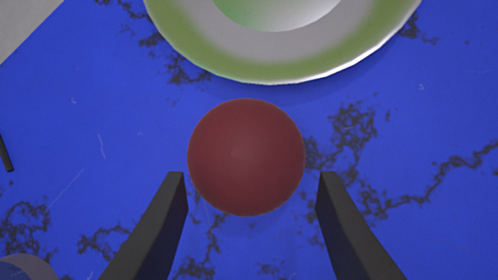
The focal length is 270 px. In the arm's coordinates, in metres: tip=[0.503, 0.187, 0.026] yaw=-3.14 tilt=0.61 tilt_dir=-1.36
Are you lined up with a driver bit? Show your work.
Driver bit: pixel (5, 156)
Going straight down, the gripper lands at: (255, 188)
Offset right in the image ≈ -0.177 m
Offset up in the image ≈ 0.016 m
Image right, in the arm's axes = (cos(yaw), sin(yaw)) = (cos(-3.14), sin(-3.14)) = (-1.000, -0.002)
Image up, in the arm's axes = (-sin(yaw), cos(yaw)) = (0.002, -1.000)
Move = offset right × image right + offset up × image up = -0.177 × (-1.000, -0.002) + 0.016 × (0.002, -1.000) = (0.177, -0.016) m
Goal = tip + move = (0.503, 0.187) + (0.177, -0.016) = (0.680, 0.171) m
Length of the move = √(0.177² + (-0.016)²) = 0.178 m
Lined up (within 0.02 m)? 0.178 ≥ 0.02, so no
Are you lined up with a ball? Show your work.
Ball: pixel (246, 157)
Going straight down, the gripper lands at: (255, 188)
Offset right in the image ≈ -0.003 m
Offset up in the image ≈ 0.013 m
Image right, in the arm's axes = (cos(yaw), sin(yaw)) = (cos(-3.14), sin(-3.14)) = (-1.000, -0.002)
Image up, in the arm's axes = (-sin(yaw), cos(yaw)) = (0.002, -1.000)
Move = offset right × image right + offset up × image up = -0.003 × (-1.000, -0.002) + 0.013 × (0.002, -1.000) = (0.003, -0.013) m
Goal = tip + move = (0.503, 0.187) + (0.003, -0.013) = (0.506, 0.174) m
Length of the move = √(0.003² + (-0.013)²) = 0.013 m
Lined up (within 0.02 m)? 0.013 < 0.02, so yes
